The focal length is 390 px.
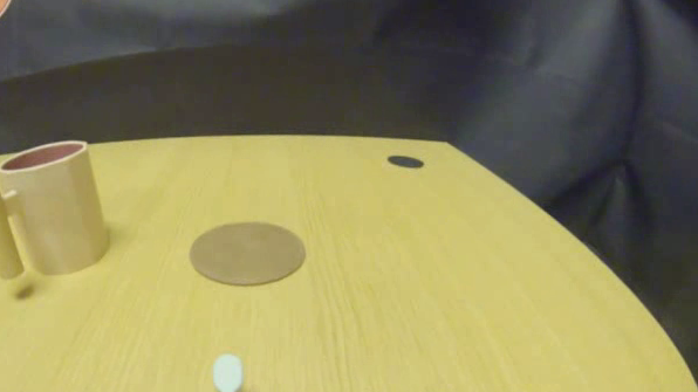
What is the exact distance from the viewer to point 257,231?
0.301 m

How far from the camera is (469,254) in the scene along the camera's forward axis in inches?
12.20

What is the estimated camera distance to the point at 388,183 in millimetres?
449

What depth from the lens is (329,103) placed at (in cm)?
61.3

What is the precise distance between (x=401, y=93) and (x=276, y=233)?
42.0 cm

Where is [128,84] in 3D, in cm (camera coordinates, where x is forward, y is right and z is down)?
(54.3, -35.9, -23.8)

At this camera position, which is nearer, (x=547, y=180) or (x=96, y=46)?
(x=96, y=46)

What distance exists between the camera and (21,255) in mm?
210

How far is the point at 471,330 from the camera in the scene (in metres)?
0.216

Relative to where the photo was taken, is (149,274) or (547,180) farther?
(547,180)

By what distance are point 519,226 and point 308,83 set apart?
0.403m

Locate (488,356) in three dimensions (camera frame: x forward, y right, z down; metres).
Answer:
(0.194, 0.091, 0.100)

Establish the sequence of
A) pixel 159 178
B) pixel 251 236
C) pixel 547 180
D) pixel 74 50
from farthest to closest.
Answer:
pixel 547 180, pixel 74 50, pixel 159 178, pixel 251 236

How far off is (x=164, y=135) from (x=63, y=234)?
0.441 metres

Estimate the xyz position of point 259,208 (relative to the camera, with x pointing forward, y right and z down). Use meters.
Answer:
(0.348, -0.085, 0.013)

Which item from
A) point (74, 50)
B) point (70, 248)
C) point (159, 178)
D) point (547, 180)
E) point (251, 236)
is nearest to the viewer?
point (70, 248)

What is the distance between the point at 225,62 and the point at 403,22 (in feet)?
0.993

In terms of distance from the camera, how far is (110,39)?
0.502m

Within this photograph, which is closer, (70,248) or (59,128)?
(70,248)

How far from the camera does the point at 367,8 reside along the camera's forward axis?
0.541 metres

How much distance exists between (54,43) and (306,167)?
54.1 cm

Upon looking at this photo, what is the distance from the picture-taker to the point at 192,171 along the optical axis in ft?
1.424

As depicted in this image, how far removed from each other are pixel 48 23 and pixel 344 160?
0.608 meters
